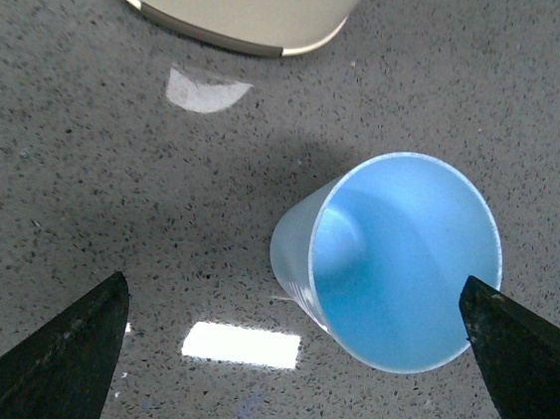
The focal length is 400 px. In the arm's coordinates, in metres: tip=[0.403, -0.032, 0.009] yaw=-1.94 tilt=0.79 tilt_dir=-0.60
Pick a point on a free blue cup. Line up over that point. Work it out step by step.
Free blue cup: at (377, 253)
Spot straight below the gripper: (223, 301)
Gap right in the picture ≈ 0.076 m
Gap up in the picture ≈ 0.025 m
Picture right, in the arm's axes = (cos(yaw), sin(yaw)) = (cos(-1.94), sin(-1.94)) = (-0.361, -0.933)
Picture up, in the arm's axes = (-sin(yaw), cos(yaw)) = (0.933, -0.361)
Move = gap right × picture right + gap up × picture up = 0.076 × (-0.361, -0.933) + 0.025 × (0.933, -0.361) = (-0.004, -0.080) m
Target = tip + move = (0.403, -0.032) + (-0.004, -0.080) = (0.399, -0.112) m
Length of the move = √((-0.004)² + (-0.080)²) = 0.080 m
Already lined up (within 0.02 m)? 0.080 ≥ 0.02, so no
